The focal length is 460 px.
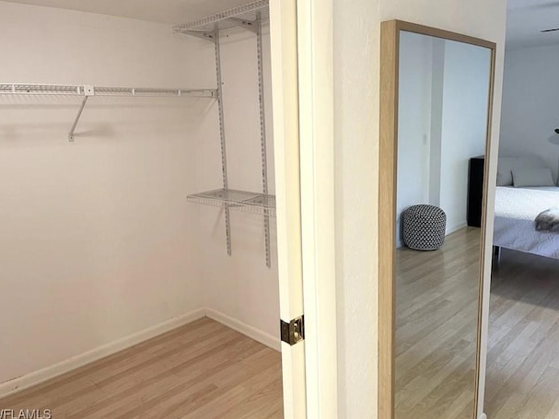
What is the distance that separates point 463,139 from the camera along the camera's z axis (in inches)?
68.2

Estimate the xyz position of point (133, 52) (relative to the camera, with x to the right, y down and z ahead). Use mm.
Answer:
(-932, -1002, 2883)

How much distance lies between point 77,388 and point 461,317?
2155 mm

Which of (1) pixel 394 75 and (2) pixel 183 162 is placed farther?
(2) pixel 183 162

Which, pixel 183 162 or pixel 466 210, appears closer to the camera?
pixel 466 210

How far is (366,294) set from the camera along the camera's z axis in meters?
1.34

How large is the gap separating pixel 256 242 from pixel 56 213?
1.22 m

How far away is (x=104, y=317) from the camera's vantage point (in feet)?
9.68

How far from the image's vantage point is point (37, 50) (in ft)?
8.21

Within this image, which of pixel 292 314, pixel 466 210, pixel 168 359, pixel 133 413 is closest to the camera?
pixel 292 314

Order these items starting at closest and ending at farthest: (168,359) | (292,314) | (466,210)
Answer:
(292,314) → (466,210) → (168,359)

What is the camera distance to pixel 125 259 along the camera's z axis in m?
3.01

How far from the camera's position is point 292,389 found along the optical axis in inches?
48.4

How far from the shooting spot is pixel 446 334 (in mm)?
1787

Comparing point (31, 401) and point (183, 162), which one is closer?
point (31, 401)

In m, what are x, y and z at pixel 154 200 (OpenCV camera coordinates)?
(-0.86, -0.06, 3.11)

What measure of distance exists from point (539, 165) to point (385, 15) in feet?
18.7

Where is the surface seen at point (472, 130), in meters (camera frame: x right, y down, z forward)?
(0.75, -0.31, 1.76)

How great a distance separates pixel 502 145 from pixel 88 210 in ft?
18.9

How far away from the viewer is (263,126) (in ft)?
9.14

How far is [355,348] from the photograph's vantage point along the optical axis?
1330mm

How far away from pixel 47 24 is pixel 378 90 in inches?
83.4

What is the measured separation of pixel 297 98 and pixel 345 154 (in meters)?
0.20
